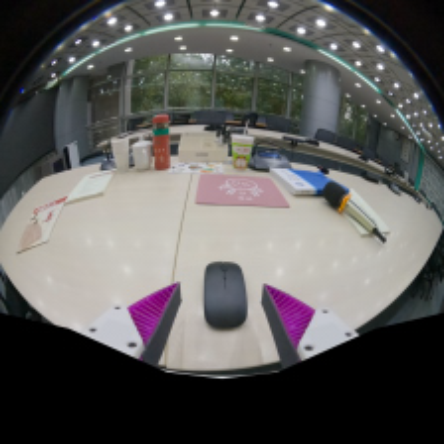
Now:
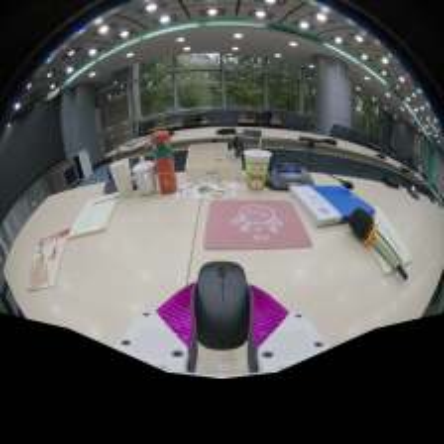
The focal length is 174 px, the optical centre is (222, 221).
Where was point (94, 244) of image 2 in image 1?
[92, 205]
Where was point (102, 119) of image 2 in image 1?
[92, 114]
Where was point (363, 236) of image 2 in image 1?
[337, 205]
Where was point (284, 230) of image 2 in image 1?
[265, 196]
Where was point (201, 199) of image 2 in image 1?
[191, 173]
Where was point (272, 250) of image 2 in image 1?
[254, 207]
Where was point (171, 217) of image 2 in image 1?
[165, 184]
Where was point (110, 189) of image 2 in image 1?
[106, 167]
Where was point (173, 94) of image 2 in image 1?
[163, 92]
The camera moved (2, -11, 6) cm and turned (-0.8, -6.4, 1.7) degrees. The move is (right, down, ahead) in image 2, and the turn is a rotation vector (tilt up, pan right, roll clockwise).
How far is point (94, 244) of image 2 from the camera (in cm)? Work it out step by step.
Same point in image 1: (92, 205)
Lens distortion: too large to triangulate
Estimated depth ~ 39.2 cm
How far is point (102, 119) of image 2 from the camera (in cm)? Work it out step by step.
Same point in image 1: (92, 114)
Lens distortion: too large to triangulate
Estimated depth ~ 375.6 cm
